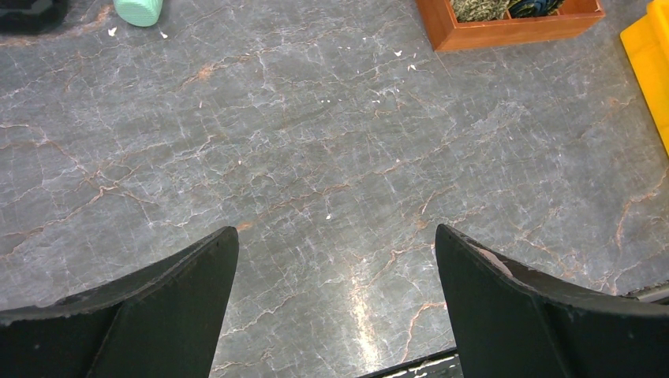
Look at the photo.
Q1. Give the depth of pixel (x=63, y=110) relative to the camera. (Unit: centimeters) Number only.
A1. 31.4

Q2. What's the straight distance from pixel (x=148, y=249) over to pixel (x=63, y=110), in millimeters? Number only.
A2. 153

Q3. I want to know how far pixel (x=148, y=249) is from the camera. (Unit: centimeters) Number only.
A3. 30.8

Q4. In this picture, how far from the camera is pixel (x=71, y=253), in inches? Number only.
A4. 11.5

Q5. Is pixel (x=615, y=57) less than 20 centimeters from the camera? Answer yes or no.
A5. No.

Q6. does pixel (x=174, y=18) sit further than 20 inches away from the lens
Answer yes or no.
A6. No.

